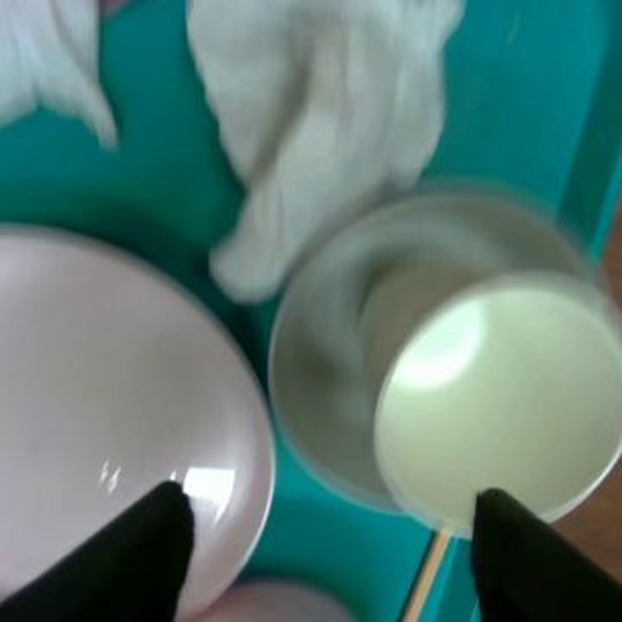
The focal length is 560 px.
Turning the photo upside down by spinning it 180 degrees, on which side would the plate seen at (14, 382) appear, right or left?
right
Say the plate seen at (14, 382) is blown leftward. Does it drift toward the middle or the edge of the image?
the edge
